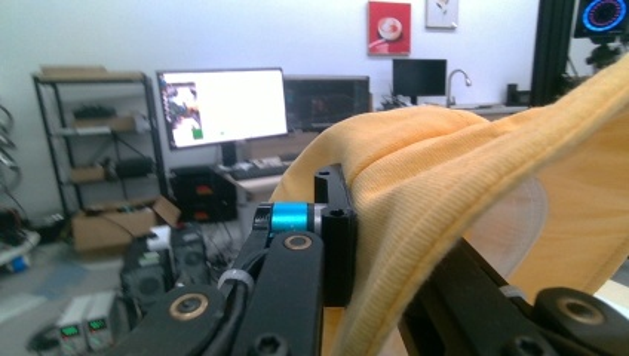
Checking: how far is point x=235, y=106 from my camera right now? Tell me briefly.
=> Approximately 1.6 m.
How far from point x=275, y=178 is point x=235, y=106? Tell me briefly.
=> 0.4 m or so.
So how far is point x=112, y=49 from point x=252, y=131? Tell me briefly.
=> I get 1.7 m.
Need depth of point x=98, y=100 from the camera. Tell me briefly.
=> 2.6 m or so.
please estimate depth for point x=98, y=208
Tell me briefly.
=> Roughly 2.4 m.
